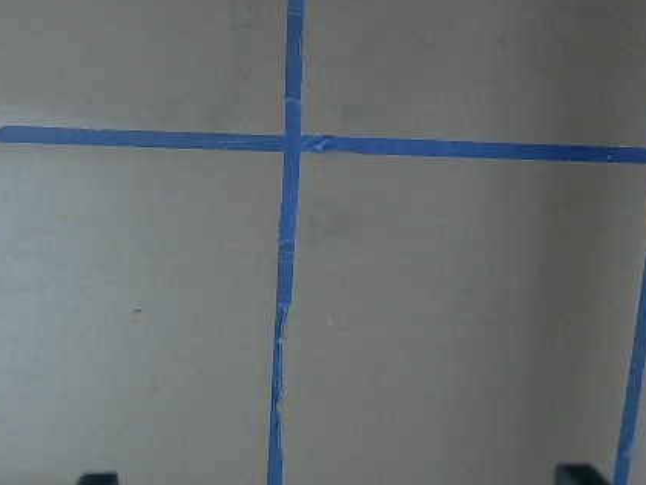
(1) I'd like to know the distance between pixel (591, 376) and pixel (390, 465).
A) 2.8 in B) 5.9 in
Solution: B)
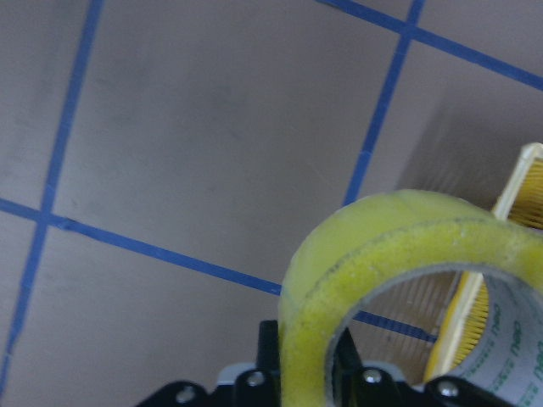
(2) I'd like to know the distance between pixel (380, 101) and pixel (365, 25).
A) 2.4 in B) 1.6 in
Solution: A)
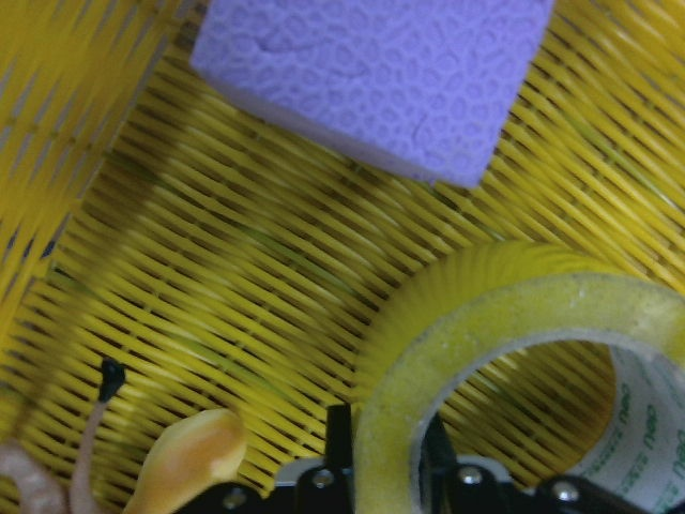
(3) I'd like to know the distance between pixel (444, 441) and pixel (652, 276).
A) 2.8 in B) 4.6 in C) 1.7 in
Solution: B)
